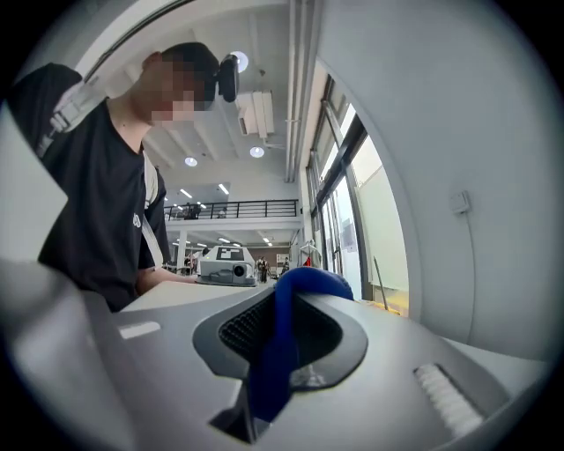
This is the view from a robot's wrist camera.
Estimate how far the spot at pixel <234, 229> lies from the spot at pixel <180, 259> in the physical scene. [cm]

My estimate is 273 centimeters.

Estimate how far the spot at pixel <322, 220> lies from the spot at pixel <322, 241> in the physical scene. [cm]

My estimate is 52 centimeters.

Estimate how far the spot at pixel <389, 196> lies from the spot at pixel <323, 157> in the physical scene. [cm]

My estimate is 254 centimeters.

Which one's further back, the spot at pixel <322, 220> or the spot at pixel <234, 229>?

The spot at pixel <234, 229> lies farther out.

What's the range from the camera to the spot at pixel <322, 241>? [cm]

313 centimeters, roughly.

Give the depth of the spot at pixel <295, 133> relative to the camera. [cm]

Close to 355 centimeters.

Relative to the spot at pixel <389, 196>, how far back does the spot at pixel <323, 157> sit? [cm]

208 centimeters more distance.

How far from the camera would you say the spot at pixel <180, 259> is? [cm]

Around 468 centimeters.

